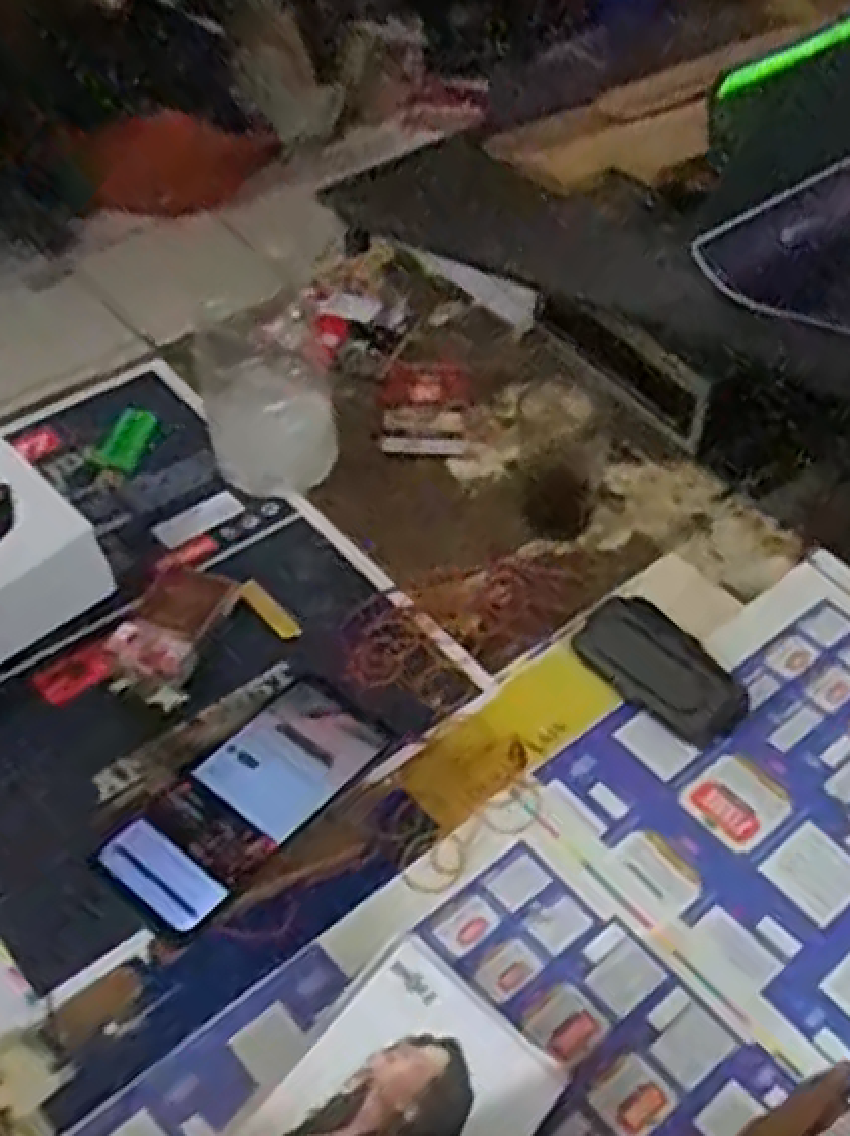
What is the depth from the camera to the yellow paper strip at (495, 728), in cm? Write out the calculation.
Edge pixels: (413, 802), (591, 670)
Actual span across the view ~ 13.5 cm
Span in the image = sqrt((591 - 413)**2 + (802 - 670)**2) = 222 px
Focal length ~ 1120 px
Depth = focal length * actual span / span in the image = 1120 * 13.5 / 222 = 68.1 cm
